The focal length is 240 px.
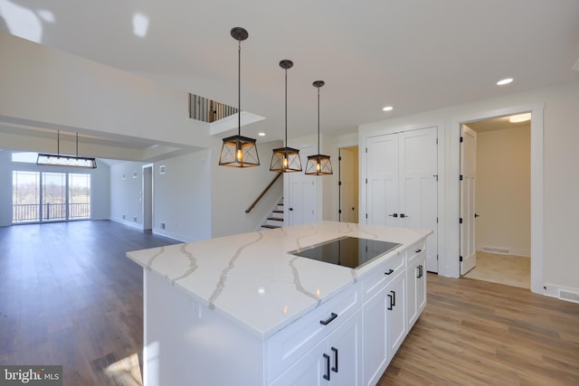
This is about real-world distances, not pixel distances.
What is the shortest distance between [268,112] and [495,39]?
2741mm

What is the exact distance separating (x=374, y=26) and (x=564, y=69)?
2373 mm

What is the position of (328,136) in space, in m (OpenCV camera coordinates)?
(0.86, -1.22, 5.32)

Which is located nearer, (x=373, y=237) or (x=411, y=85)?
(x=373, y=237)

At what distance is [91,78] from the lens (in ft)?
12.7

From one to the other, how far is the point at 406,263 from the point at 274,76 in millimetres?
2286

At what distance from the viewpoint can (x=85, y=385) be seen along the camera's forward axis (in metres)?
1.67

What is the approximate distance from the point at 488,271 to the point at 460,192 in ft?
4.94

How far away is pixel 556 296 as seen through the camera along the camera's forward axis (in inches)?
116

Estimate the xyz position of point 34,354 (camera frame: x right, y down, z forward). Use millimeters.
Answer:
(-2041, 1298, 1956)

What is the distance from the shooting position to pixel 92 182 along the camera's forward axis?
11.0 metres

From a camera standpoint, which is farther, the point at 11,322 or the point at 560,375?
the point at 11,322

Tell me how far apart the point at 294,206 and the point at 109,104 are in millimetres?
3953

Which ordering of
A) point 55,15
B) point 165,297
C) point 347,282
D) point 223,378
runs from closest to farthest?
point 223,378 → point 347,282 → point 165,297 → point 55,15

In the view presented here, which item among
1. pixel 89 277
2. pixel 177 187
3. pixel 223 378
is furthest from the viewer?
pixel 177 187

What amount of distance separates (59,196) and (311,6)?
44.0ft

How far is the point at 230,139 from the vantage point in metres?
1.90

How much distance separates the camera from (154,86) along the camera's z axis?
4.61 metres

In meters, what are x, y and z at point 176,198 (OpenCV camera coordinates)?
(-3.10, 0.15, 6.72)

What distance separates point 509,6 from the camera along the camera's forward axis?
1.70m

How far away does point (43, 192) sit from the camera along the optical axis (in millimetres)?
10039

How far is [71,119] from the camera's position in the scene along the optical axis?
364 centimetres

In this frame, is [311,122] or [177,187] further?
[177,187]
